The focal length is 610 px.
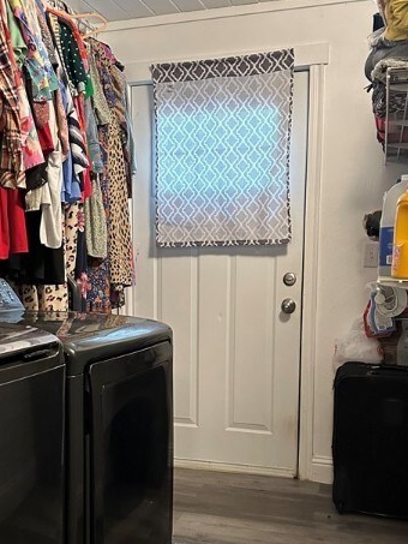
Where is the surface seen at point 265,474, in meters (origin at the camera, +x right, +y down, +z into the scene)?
(0.33, 1.07, 3.13)

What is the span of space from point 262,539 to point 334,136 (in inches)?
74.8

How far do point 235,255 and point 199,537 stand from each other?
1.44 meters

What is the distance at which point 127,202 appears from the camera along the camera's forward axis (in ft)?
10.0

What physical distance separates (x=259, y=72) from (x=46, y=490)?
2507 millimetres

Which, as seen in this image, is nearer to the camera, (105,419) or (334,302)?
(105,419)

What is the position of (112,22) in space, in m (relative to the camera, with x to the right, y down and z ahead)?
(-0.49, -1.29, 3.29)

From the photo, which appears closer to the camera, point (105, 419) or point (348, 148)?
point (105, 419)

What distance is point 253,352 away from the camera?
10.4ft

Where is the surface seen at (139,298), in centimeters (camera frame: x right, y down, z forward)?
(-36, 15, 338)

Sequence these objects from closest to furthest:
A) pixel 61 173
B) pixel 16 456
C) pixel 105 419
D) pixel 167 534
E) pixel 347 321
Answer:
pixel 16 456
pixel 105 419
pixel 167 534
pixel 61 173
pixel 347 321

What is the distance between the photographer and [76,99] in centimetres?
238

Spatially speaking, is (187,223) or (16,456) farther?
(187,223)

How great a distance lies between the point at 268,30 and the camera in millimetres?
3124

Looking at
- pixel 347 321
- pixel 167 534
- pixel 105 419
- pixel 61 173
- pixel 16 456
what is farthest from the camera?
pixel 347 321

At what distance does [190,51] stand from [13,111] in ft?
5.16

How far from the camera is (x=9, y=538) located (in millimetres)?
976

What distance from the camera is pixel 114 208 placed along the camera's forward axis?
282cm

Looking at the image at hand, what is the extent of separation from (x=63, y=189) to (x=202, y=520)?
1.51 metres

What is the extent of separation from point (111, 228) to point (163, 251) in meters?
0.58

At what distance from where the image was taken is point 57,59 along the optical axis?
2.24m

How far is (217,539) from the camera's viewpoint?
237 centimetres

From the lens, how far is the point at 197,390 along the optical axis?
10.7ft
